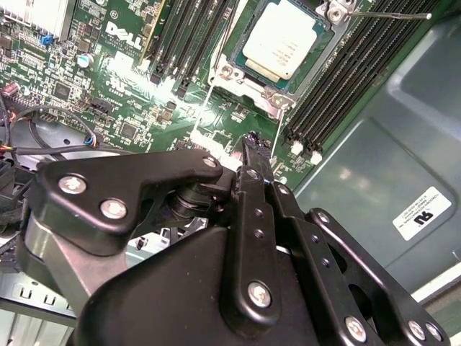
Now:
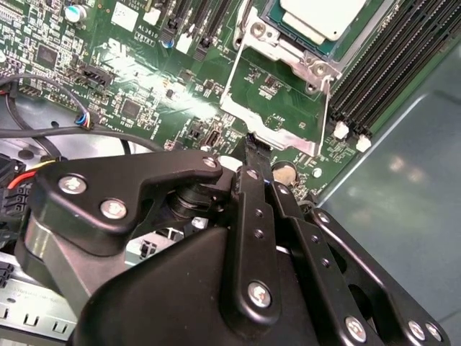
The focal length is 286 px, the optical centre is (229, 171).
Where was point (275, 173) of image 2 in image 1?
hidden
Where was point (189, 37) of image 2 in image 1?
[173, 78]
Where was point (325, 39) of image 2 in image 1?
[280, 78]
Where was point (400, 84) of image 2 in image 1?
[343, 111]
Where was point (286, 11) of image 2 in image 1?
[247, 58]
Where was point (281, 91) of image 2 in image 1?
[249, 116]
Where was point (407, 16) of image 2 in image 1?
[343, 61]
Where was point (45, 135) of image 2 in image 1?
[60, 152]
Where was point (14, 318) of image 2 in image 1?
[36, 298]
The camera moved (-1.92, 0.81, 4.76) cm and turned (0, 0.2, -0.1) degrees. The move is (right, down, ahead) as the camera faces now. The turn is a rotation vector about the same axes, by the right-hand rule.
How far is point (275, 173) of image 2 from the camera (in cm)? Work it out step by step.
Match in image 1: hidden, so can't triangulate
Depth ≈ 22.0 cm
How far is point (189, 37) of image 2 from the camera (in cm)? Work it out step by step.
Match in image 1: (173, 78)
Lens distortion: small
Corrected for the turn = (173, 78) rotated by (0, -0.2, 0.1) degrees = (172, 78)
Parallax in y = 78 - 37 = 41 px
Pixels from centre = 78 - 171 = -93 px
Depth = (focal length * move down - pixels from centre * move ahead) / parallax = (286 * 0.81 - (-93) * 4.76) / 41 = (231.66 - (-442.68)) / 41 = 674.34 / 41 = 16.4 cm
